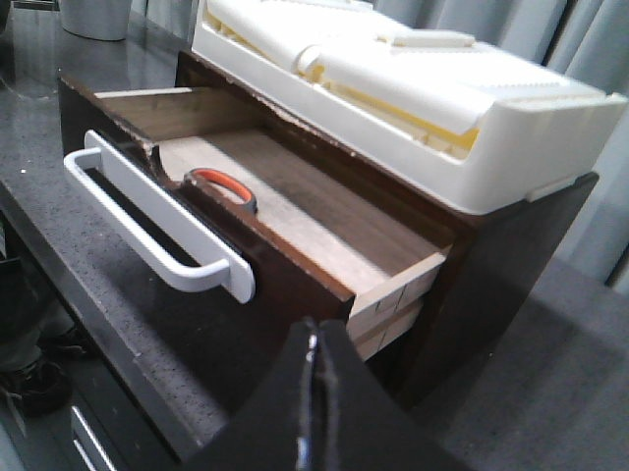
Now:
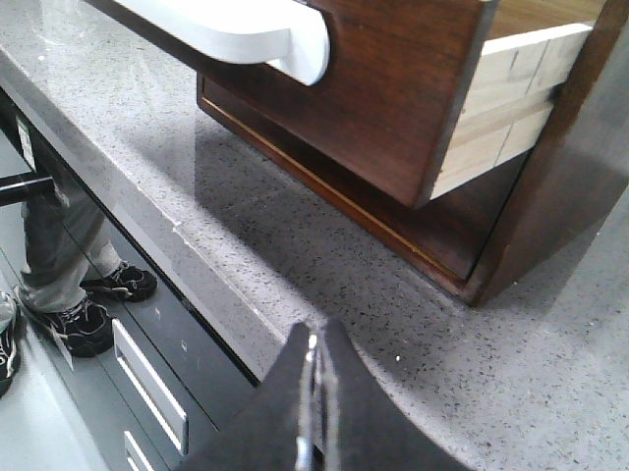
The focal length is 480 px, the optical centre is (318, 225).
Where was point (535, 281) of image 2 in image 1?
[430, 404]
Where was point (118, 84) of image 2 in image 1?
hidden
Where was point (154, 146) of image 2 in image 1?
[122, 271]
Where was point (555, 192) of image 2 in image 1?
[435, 350]
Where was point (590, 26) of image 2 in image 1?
[444, 257]
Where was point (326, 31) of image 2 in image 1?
[254, 275]
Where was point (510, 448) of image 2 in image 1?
out of view
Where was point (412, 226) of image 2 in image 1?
hidden
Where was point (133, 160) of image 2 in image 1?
[102, 287]
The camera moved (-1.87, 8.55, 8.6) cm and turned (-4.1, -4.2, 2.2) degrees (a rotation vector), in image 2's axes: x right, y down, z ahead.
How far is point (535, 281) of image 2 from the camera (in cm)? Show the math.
Same point in image 1: (430, 404)
Lens distortion: small
With the camera's turn undone = (430, 404) rotated by (4.1, 4.2, -2.2) degrees = (471, 364)
Disparity in y = 364 − 281 = 83 px
Pixels from centre = 364 − 225 = 139 px
Depth = (focal length × move down − pixels from centre × move ahead) ÷ disparity = (480 × 8.55 − 139 × 8.6) ÷ 83 = (4104 − 1195.4) ÷ 83 = 2908.6 ÷ 83 = 35.0 cm
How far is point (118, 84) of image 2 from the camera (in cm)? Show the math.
Same point in image 1: hidden, so can't triangulate
Depth ≈ 50.8 cm
